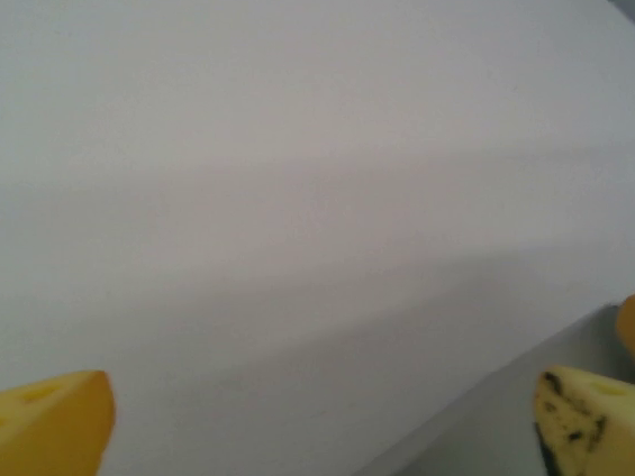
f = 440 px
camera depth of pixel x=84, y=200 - 10.6 inches
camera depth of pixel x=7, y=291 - 9.1 inches
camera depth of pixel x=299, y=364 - 9.5 inches
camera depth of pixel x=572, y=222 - 13.8 inches
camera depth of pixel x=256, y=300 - 10.1 inches
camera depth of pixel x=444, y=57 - 17.6 inches
